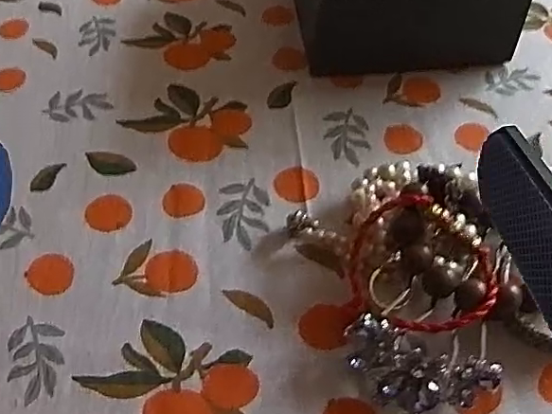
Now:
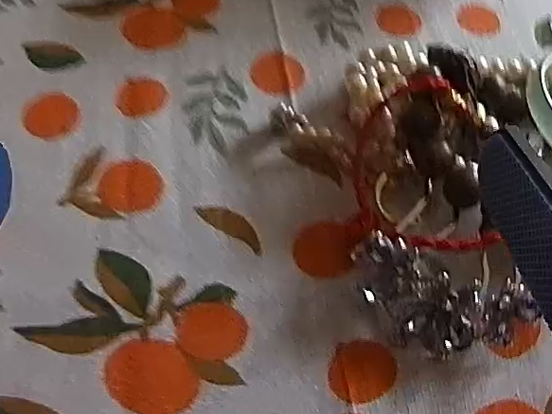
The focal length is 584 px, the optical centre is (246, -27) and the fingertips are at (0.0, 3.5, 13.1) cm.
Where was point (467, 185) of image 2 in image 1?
[442, 280]
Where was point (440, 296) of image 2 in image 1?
[414, 366]
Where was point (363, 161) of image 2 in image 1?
[360, 259]
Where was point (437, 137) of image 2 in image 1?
[421, 242]
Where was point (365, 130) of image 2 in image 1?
[361, 234]
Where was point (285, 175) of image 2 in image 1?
[296, 268]
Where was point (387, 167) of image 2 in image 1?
[380, 263]
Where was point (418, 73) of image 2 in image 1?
[408, 190]
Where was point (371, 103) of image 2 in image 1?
[368, 213]
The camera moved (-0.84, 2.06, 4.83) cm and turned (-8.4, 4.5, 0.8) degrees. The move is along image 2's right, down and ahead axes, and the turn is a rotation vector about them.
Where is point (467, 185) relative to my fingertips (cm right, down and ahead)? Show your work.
Same point in image 1: (442, 280)
Lens distortion: too large to triangulate
Depth ~ 16.3 cm
Right of the camera ~ 6.8 cm
Down from the camera ~ 6.5 cm
From the fingertips = (right, down, depth) - fingertips = (6.8, 6.5, 16.3) - (0.0, 3.5, 13.1) = (6.8, 3.0, 3.2) cm
Would the fingertips close on that exact spot? no
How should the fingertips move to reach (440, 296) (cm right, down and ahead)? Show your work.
Same point in image 1: (414, 366)
Lens distortion: too large to triangulate
Depth ~ 14.4 cm
Right of the camera ~ 5.6 cm
Down from the camera ~ 9.4 cm
From the fingertips = (right, down, depth) - fingertips = (5.6, 9.4, 14.4) - (0.0, 3.5, 13.1) = (5.6, 5.9, 1.3) cm
Would the fingertips close on that exact spot? no
